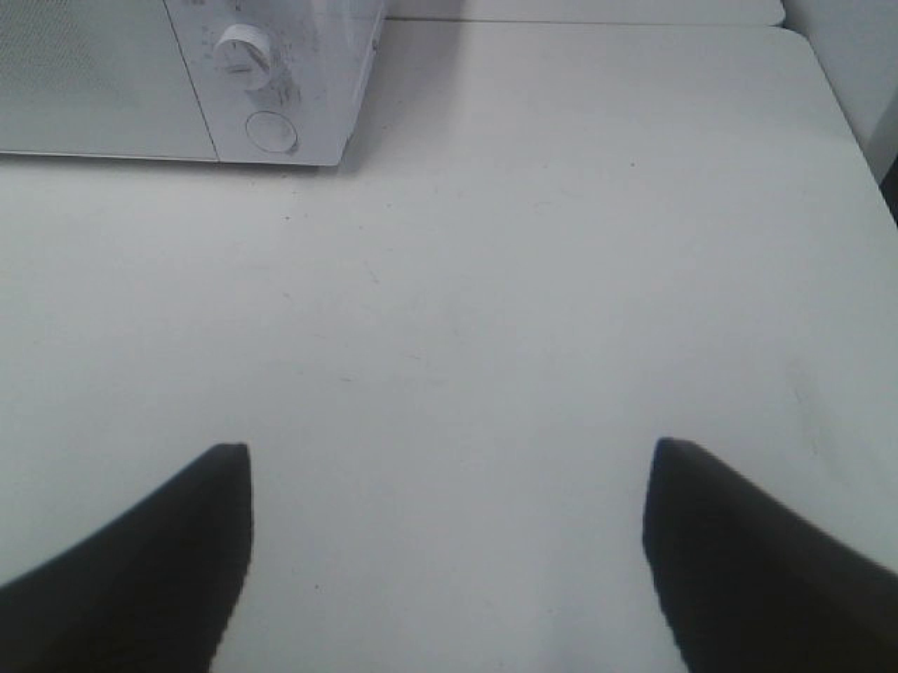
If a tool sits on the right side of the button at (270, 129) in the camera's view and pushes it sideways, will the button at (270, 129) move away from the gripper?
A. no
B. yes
B.

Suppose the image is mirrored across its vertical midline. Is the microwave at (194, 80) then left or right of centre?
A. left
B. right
B.

